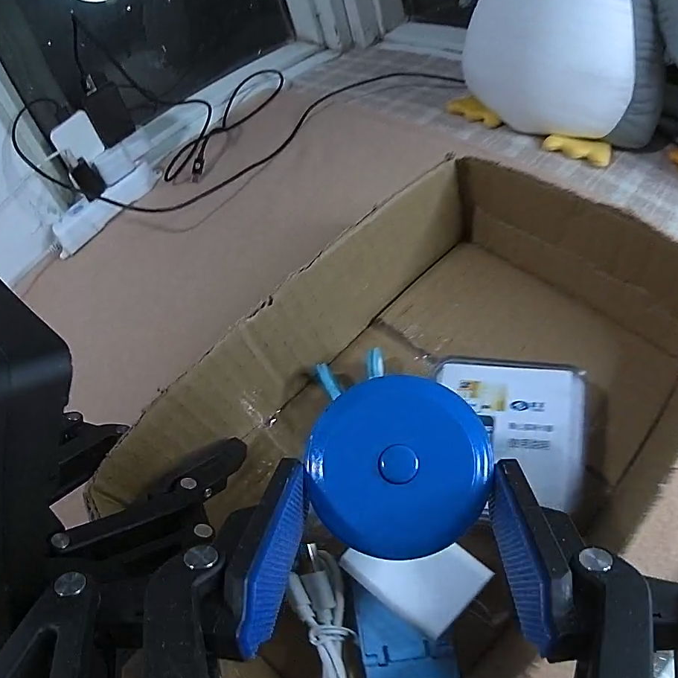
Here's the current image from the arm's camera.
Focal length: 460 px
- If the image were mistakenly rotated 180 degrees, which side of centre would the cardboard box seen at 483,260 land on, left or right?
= left
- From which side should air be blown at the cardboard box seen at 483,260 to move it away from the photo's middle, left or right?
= left
